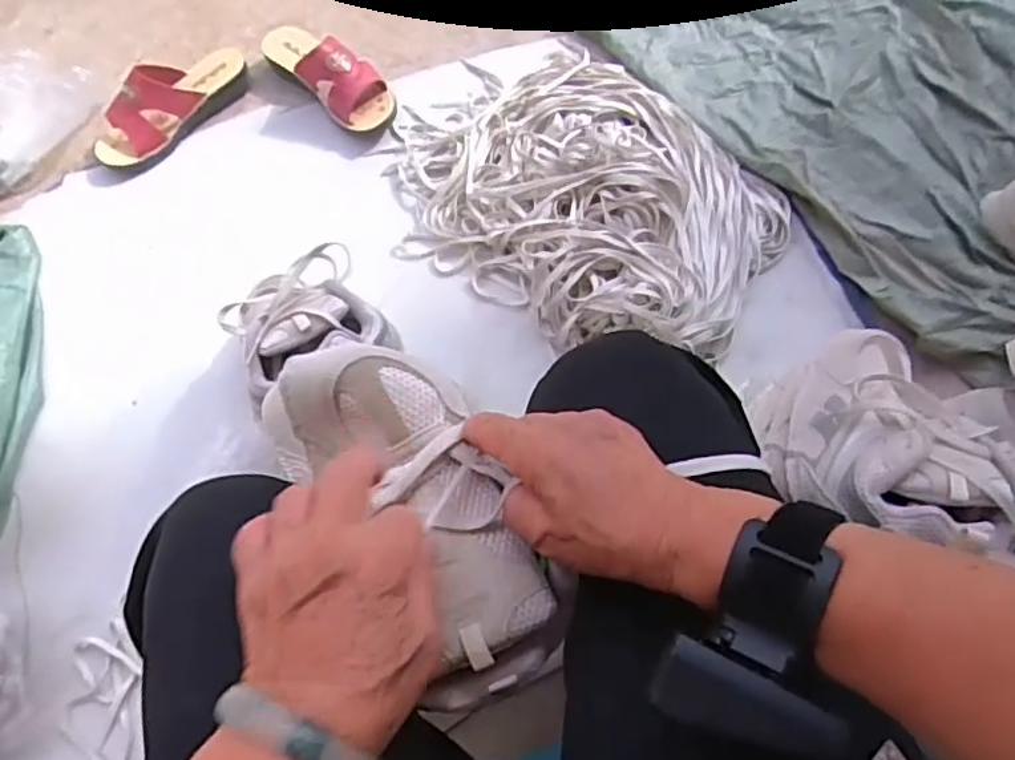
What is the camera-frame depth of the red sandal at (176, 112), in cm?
100.1
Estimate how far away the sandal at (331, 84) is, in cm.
99.1
